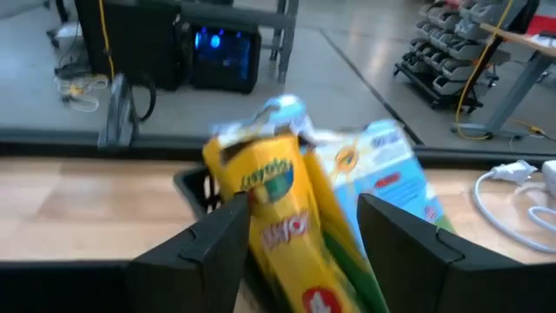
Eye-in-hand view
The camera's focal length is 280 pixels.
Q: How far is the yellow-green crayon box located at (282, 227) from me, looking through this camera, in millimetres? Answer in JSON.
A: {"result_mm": 103}
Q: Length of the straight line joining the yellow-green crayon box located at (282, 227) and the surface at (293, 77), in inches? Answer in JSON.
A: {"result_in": 108.6}
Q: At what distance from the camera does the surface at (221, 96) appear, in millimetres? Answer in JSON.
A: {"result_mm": 2183}
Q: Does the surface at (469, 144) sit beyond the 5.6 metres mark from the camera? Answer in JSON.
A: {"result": false}
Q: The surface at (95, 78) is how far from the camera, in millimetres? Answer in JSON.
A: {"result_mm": 2047}
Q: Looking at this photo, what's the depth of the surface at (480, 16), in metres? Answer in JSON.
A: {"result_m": 2.175}
